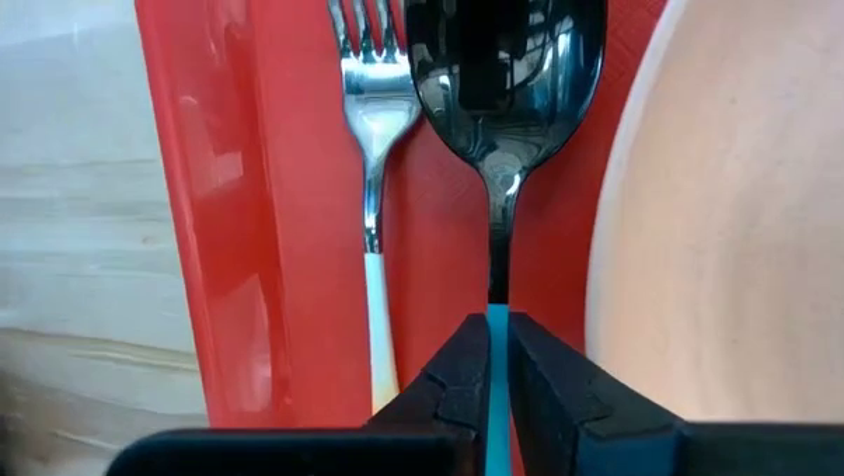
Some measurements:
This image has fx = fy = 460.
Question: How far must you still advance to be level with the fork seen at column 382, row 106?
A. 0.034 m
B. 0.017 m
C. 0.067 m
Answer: A

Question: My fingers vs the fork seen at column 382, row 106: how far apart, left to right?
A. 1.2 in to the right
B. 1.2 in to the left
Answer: B

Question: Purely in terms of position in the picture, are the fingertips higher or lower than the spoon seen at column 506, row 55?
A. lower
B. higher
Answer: A

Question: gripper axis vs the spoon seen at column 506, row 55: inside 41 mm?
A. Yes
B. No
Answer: B

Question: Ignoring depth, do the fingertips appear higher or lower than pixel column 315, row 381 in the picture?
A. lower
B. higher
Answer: B

